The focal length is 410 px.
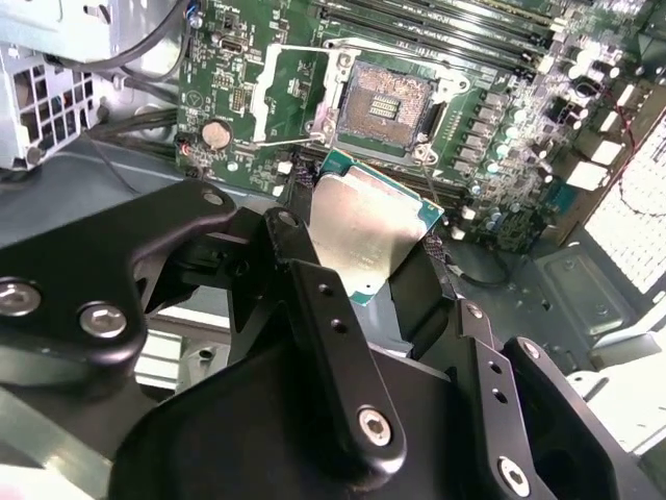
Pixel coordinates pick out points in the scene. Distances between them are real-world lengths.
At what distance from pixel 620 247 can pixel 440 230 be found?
0.126 meters

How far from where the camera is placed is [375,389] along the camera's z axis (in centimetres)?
6.9

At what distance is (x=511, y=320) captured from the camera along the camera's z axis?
286 mm

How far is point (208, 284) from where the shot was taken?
107mm

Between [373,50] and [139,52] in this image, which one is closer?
[139,52]

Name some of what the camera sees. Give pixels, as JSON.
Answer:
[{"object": "cpu cover", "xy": [261, 105]}]

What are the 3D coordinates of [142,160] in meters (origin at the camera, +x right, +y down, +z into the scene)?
(-0.151, -0.069, 0.325)

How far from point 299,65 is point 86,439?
0.877 ft

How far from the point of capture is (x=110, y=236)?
3.07 inches

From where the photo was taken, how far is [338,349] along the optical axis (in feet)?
0.241

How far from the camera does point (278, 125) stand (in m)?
0.301

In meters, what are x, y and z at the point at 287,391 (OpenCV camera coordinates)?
(-0.008, 0.024, 0.070)

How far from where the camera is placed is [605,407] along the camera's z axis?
0.805 feet

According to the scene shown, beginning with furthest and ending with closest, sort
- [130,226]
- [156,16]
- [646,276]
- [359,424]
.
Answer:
[156,16], [646,276], [130,226], [359,424]

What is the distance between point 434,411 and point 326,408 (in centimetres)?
2.9

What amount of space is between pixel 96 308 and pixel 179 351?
450 millimetres

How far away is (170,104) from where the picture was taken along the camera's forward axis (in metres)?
0.311

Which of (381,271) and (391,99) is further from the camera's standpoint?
(391,99)
